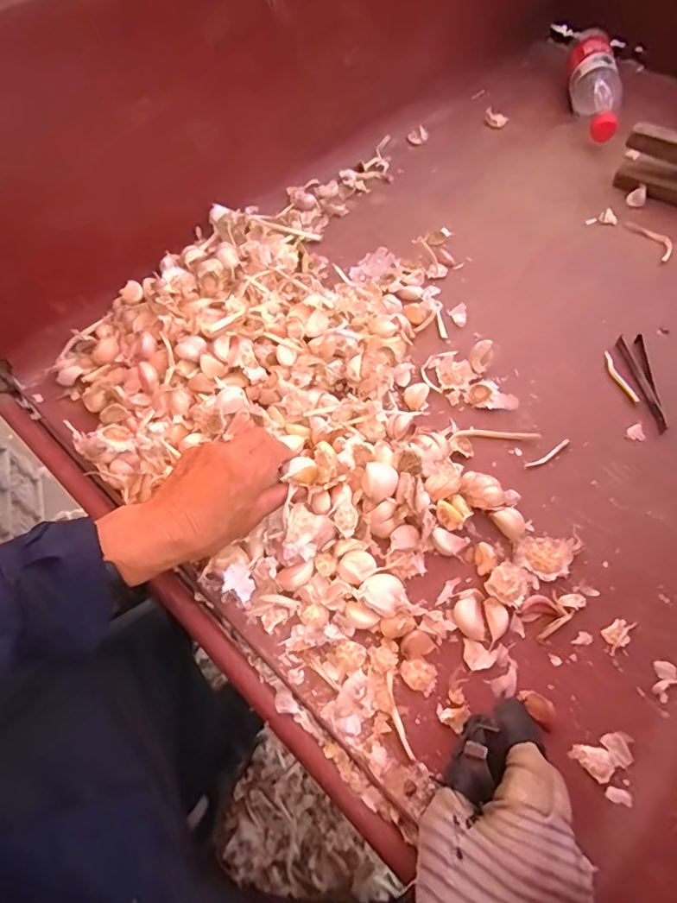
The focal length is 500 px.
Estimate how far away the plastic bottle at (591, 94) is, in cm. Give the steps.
Opposite edges: (585, 34), (604, 143)
True span ≈ 16.1 cm
Span in pixels = sqrt((604 - 585)^2 + (143 - 34)^2) = 111 px
Depth = focal length * true span / span in pixels = 500 * 16.1 / 111 = 72.5 cm
